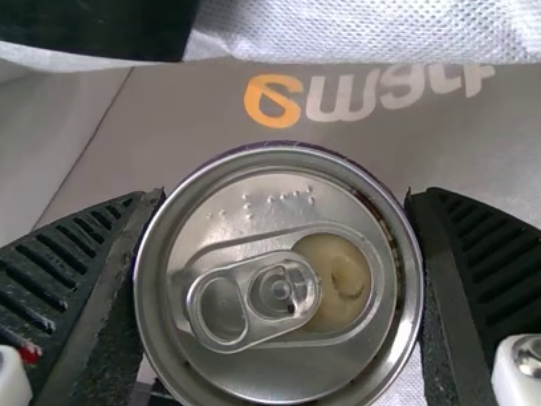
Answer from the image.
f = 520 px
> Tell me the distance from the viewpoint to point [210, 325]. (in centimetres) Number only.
9.7
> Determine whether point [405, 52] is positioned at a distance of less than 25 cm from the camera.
Yes.
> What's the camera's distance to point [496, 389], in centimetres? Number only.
6.5
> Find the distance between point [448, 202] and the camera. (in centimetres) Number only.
10.7
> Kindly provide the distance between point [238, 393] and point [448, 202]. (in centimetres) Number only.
5.6
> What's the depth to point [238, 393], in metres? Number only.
0.098
